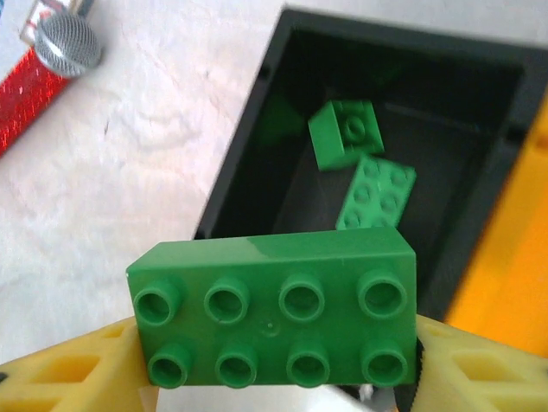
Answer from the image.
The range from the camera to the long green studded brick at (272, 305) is 7.4 cm.
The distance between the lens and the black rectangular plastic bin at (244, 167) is 17.7 cm.
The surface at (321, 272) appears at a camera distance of 7.1 cm.
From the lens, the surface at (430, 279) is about 13.6 cm away.
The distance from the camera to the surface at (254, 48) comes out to 26.3 cm.
